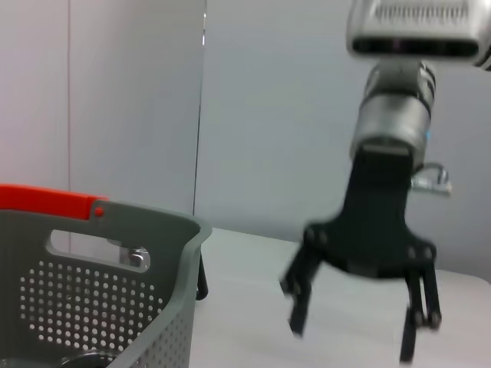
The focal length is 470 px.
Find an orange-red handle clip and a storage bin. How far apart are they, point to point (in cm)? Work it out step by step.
Orange-red handle clip: pixel (50, 200), depth: about 44.6 cm
Storage bin: pixel (116, 307), depth: about 45.0 cm
Offset in the image plane: about 12.0 cm
Depth offset = 45.0 - 44.6 = 0.4 cm
Total distance = sqrt(offset in the image plane^2 + depth offset^2) = sqrt(12.0^2 + 0.4^2) = 12.0 cm
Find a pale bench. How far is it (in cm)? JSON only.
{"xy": [245, 307], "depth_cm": 64.1}
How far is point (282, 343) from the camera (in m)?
0.565
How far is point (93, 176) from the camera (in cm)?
66.9
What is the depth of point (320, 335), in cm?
59.1
